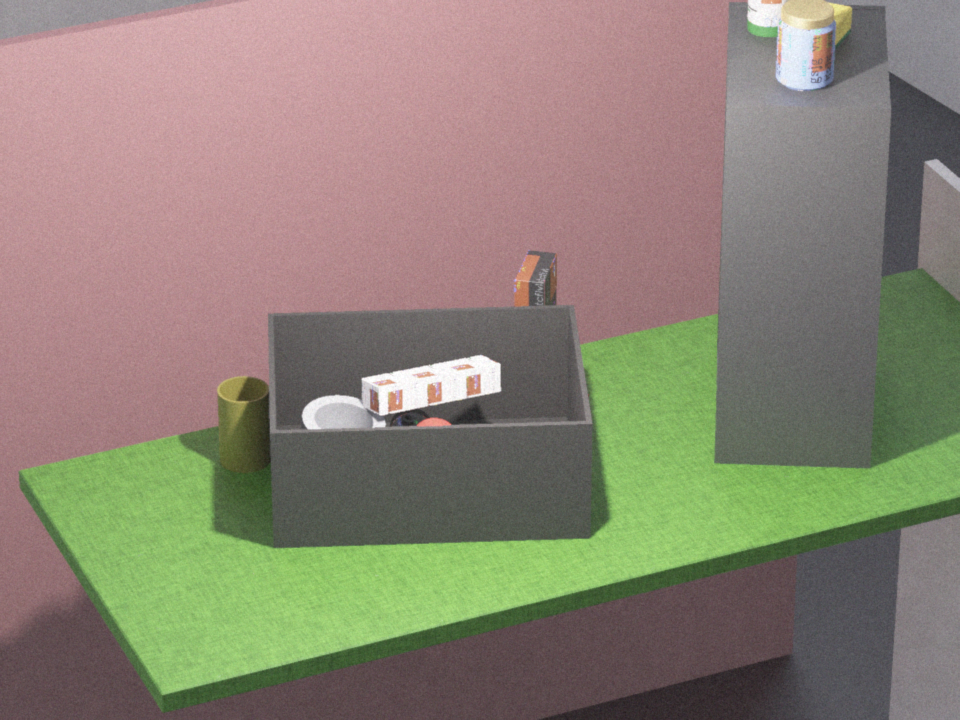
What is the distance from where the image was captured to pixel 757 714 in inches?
242.78

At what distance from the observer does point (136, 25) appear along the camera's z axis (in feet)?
17.322

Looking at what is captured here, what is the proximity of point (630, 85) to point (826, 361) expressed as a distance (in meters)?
0.777

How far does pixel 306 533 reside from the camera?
4.936 metres

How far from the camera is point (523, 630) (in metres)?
6.058

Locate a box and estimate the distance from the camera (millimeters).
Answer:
(430, 385), 4999 millimeters

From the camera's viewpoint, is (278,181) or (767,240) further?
(278,181)

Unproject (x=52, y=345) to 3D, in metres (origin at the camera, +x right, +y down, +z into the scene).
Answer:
(-0.595, -0.020, 5.463)

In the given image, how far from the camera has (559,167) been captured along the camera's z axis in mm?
5675

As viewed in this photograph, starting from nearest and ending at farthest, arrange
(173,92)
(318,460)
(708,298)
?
(318,460)
(173,92)
(708,298)

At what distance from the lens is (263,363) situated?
562.4 centimetres

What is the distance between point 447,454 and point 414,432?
5.3 cm

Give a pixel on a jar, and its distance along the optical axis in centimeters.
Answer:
(806,45), 484.7 centimeters

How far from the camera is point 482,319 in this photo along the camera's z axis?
5.131 metres

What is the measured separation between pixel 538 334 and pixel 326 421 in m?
0.322

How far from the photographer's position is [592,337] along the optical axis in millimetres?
5845

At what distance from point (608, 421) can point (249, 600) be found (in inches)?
24.49

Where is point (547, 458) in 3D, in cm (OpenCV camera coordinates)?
(8.4, 12.3, 490.0)

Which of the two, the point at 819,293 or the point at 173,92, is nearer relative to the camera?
the point at 819,293
